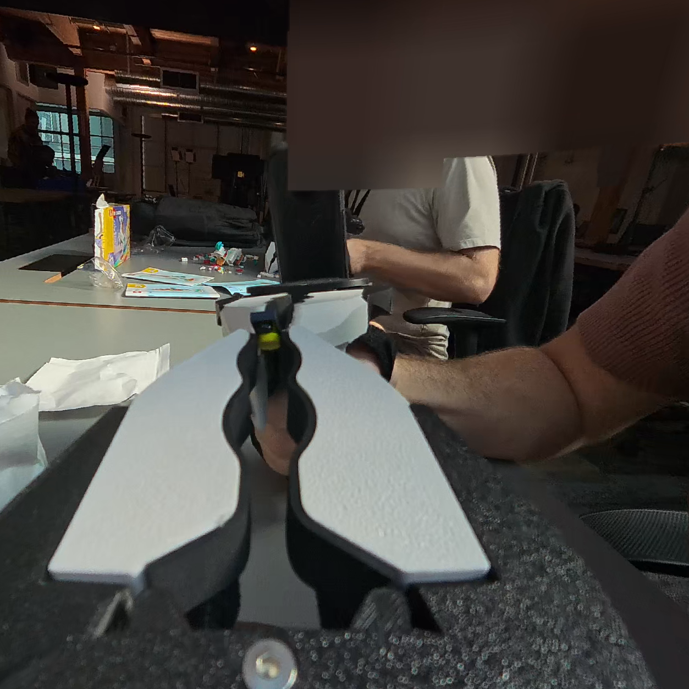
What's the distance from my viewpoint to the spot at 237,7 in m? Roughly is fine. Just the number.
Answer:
4.40
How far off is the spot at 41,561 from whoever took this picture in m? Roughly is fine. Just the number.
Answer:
0.06
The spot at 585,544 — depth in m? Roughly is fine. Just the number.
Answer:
0.31
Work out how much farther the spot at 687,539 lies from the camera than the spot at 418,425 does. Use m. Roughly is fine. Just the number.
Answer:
0.42
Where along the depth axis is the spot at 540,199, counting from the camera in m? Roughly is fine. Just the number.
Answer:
1.21
